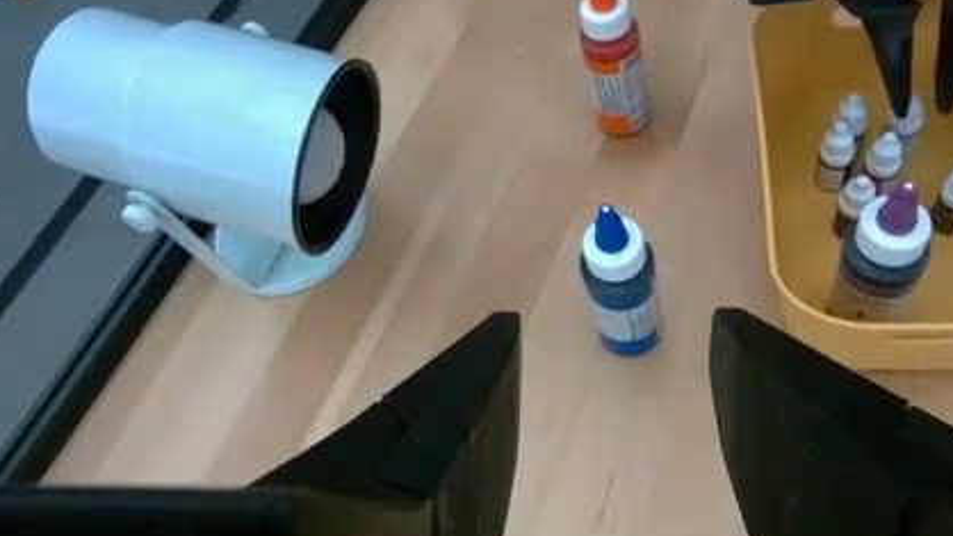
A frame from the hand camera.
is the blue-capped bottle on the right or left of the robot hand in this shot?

Right.

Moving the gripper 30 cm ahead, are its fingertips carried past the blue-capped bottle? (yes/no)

Yes.

